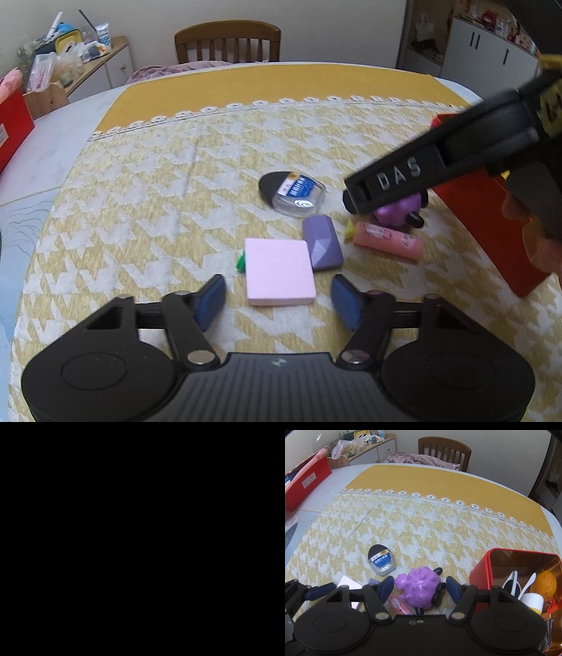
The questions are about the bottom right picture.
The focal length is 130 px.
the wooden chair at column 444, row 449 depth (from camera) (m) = 0.764
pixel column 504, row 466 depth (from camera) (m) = 0.733
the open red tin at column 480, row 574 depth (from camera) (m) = 0.145
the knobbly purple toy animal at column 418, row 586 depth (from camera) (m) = 0.136
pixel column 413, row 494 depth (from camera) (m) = 0.292
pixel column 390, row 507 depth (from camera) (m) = 0.268
